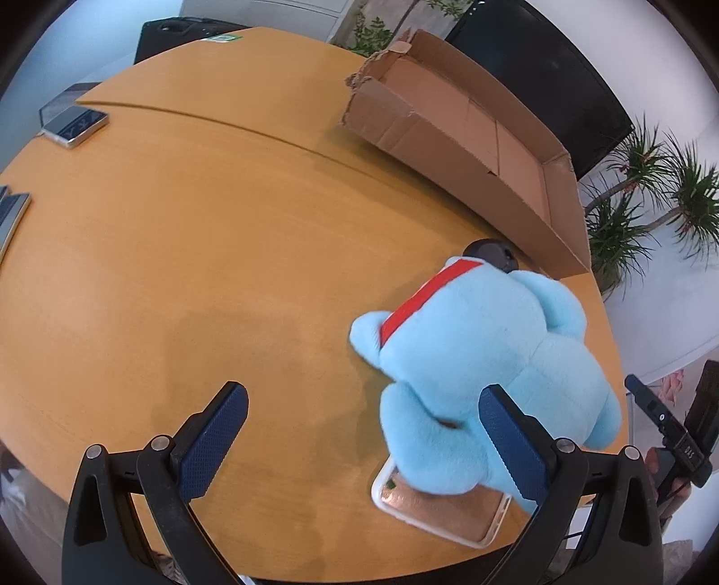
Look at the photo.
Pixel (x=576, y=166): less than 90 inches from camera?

Yep.

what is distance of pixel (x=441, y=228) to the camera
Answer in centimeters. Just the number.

34

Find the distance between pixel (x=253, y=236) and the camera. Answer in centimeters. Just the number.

21

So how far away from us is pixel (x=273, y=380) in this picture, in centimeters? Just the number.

18

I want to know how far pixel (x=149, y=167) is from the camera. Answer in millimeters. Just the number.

187

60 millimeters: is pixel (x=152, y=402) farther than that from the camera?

Yep.

